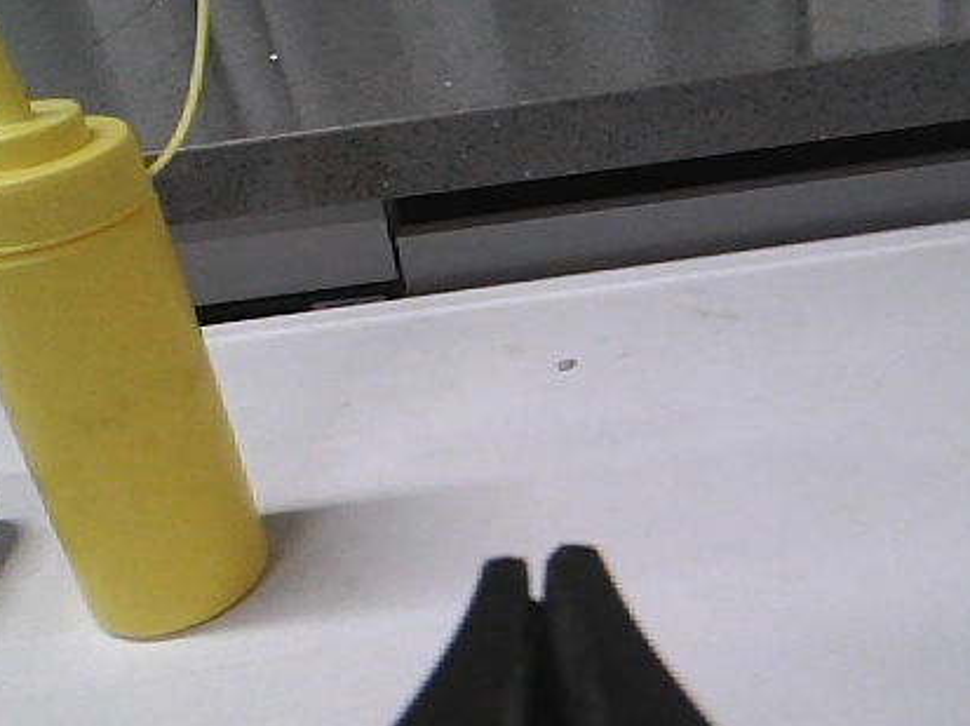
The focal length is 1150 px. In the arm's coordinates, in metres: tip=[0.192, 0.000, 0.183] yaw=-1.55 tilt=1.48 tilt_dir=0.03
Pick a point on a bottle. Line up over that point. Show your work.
Bottle: at (43, 207)
Going straight down, the gripper lands: below the image
Offset right in the image ~ -0.139 m
Offset up in the image ~ 0.200 m
Image right, in the arm's axes = (cos(yaw), sin(yaw)) = (cos(-1.55), sin(-1.55)) = (0.021, -1.000)
Image up, in the arm's axes = (-sin(yaw), cos(yaw)) = (1.000, 0.021)
Move = offset right * image right + offset up * image up = -0.139 * (0.021, -1.000) + 0.200 * (1.000, 0.021) = (0.197, 0.143) m
New position = tip + move = (0.192, 0.000) + (0.197, 0.143) = (0.389, 0.143) m
Length of the move = sqrt(0.197**2 + 0.143**2) = 0.243 m
Lined up already (within 0.02 m)? 0.243 >= 0.02, so no
